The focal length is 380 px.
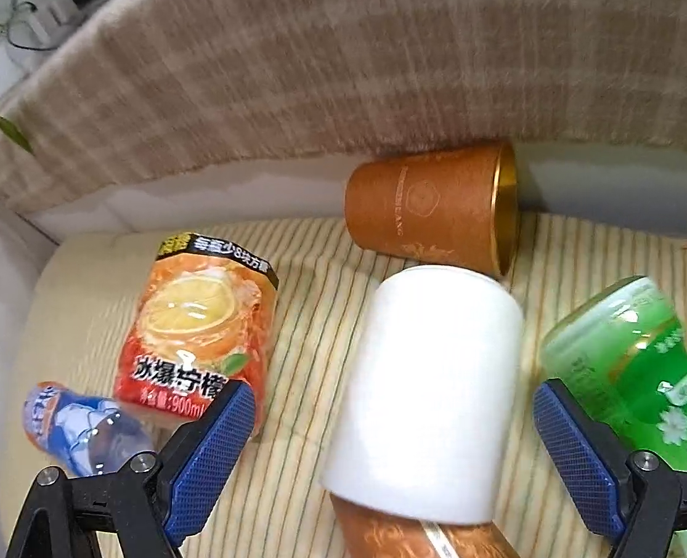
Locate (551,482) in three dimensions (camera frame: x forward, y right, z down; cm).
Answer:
(13.4, 9.1, 9.3)

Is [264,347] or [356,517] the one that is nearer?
[356,517]

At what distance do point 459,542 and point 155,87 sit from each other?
26.1cm

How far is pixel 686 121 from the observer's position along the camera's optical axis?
12.1cm

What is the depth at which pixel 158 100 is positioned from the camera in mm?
194

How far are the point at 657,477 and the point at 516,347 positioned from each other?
0.239 feet

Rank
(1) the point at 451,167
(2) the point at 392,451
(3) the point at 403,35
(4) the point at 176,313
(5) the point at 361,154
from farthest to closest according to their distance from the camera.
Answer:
(5) the point at 361,154, (4) the point at 176,313, (1) the point at 451,167, (3) the point at 403,35, (2) the point at 392,451

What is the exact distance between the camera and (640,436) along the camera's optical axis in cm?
9.4

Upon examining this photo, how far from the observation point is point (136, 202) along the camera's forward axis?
0.32 metres

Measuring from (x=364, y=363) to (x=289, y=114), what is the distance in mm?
140

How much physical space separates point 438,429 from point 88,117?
29.1 cm

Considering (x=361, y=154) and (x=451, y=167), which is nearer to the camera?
(x=451, y=167)

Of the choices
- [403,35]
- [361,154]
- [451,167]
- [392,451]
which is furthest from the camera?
[361,154]

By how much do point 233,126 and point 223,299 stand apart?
0.10 metres

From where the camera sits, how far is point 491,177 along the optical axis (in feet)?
0.48

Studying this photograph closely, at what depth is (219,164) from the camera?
0.25m

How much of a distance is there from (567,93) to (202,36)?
0.587ft

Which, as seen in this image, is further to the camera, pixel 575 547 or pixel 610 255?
pixel 610 255

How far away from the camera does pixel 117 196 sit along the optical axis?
31.2cm

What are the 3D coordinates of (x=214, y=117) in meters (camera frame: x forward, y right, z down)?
(0.203, -0.080, -0.095)

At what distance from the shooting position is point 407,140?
0.626 ft

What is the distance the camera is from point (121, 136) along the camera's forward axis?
9.00 inches

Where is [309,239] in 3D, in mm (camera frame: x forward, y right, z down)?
(244, -22, -26)
